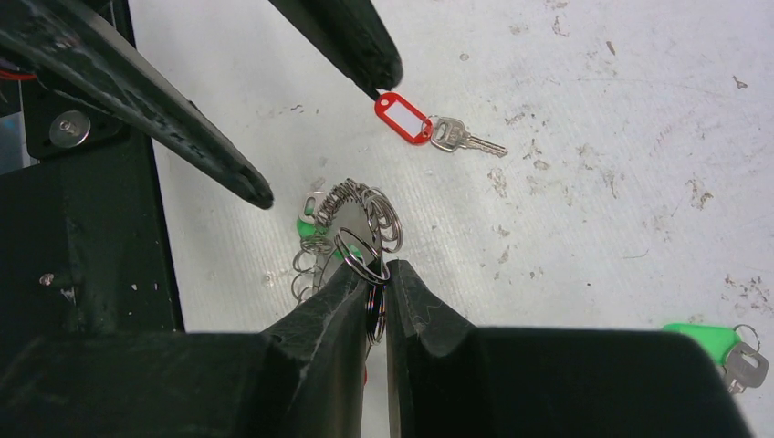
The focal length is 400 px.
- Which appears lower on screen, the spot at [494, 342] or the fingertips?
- the spot at [494, 342]
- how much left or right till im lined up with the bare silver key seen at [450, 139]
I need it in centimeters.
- 5.0 cm right
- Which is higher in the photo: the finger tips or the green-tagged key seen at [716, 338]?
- the finger tips
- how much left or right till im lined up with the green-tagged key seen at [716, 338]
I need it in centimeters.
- 20.4 cm right
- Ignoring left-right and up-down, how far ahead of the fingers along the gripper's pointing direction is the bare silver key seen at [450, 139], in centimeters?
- 14.0 cm
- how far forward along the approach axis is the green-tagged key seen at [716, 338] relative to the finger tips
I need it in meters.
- 0.015 m
